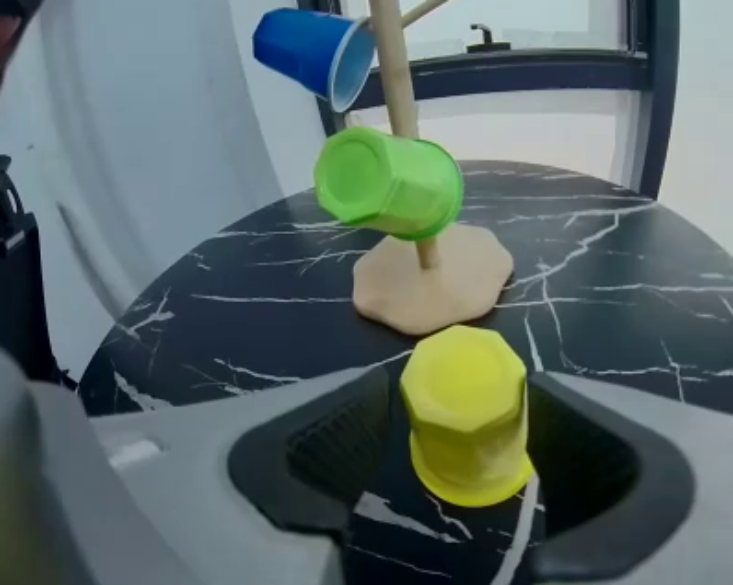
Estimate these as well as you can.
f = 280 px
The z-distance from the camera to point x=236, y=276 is 38.3 centimeters.
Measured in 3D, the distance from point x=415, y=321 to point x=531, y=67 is 69.6 centimeters.
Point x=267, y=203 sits 62.9 centimeters from the camera.
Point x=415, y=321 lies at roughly 22.3 centimeters from the camera.
